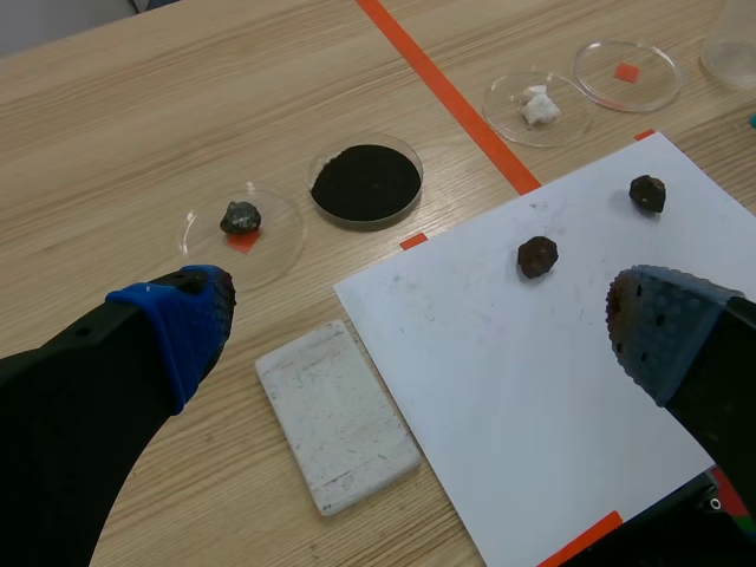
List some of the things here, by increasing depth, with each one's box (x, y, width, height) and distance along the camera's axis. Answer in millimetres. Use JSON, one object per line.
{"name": "white chunk", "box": [255, 320, 166, 196], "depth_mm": 262}
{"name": "white paper sheet", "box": [335, 135, 421, 432], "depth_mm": 301}
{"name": "brown rock", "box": [517, 236, 42, 43], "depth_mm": 309}
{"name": "brown rock", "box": [630, 175, 36, 38], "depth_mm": 331}
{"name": "dark gray rock", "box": [220, 201, 41, 33], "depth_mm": 338}
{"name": "clear petri dish", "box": [177, 182, 128, 110], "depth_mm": 340}
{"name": "clear petri dish", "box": [308, 132, 115, 98], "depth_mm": 356}
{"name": "black powder", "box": [312, 145, 110, 76], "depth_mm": 361}
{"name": "white chunk", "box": [521, 93, 39, 32], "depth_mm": 377}
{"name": "white chunk", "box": [520, 85, 27, 19], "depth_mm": 387}
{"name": "clear petri dish", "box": [483, 71, 110, 77], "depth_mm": 399}
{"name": "clear petri dish", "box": [573, 40, 110, 72], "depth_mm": 412}

